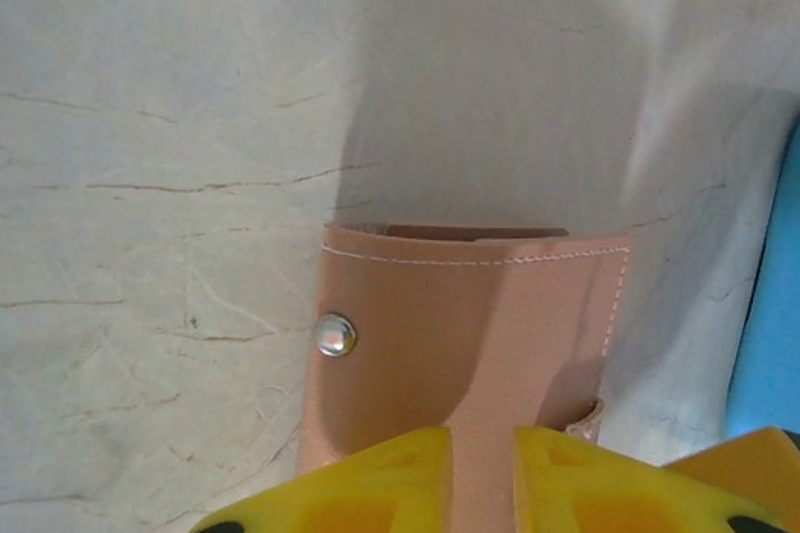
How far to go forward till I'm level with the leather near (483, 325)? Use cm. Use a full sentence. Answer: The forward offset of the leather near (483, 325) from the gripper's fingertips along the gripper's pointing direction is 1.7 cm.
